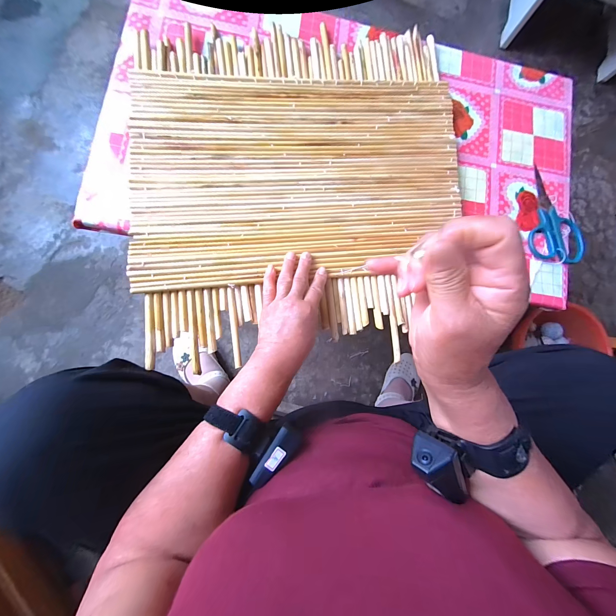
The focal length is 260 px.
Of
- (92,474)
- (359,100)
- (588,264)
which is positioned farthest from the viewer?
(588,264)

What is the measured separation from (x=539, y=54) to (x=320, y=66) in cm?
102.0

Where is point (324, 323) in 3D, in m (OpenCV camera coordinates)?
(0.025, 0.023, 0.399)

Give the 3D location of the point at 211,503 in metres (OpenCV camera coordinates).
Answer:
(-0.094, 0.190, 0.257)

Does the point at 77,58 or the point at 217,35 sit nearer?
the point at 217,35

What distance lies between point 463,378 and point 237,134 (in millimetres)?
437

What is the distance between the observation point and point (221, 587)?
0.169m

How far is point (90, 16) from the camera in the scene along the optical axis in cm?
78.2

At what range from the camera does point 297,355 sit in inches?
13.00

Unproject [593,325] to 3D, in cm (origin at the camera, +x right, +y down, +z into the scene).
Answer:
(79.5, 4.8, 73.6)

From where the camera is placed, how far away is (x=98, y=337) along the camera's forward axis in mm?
670

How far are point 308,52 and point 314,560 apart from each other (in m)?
0.652

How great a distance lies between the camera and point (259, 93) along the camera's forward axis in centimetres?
41.2

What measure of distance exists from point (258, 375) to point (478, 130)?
0.567m

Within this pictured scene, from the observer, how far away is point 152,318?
0.367 meters

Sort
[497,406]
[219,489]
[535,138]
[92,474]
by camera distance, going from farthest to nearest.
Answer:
[535,138] → [92,474] → [219,489] → [497,406]

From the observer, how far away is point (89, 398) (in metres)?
0.280

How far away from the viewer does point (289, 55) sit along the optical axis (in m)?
0.437

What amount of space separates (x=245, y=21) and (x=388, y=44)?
0.249 m

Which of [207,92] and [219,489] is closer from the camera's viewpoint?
[219,489]

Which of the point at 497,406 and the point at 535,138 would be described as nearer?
the point at 497,406

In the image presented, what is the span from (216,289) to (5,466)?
26.3 cm

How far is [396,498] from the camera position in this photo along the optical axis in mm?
224
